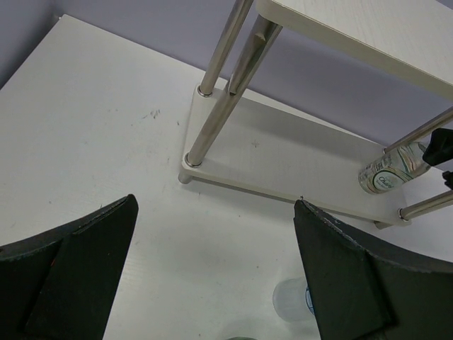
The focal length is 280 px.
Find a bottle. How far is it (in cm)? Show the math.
Location: (408, 161)
Edge pixels: (400, 146), (416, 176)
Size in the image = √((416 − 400)² + (176 − 146)²) = 34 px
Physical size ≈ 6.0 cm
Distance = focal length × physical size ÷ size in the image = 280 × 6.0 ÷ 34 = 49.4 cm
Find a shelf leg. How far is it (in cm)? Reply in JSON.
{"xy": [265, 32], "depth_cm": 24.9}
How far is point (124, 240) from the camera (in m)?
0.134
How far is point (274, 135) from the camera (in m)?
0.550
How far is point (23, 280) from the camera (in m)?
0.067
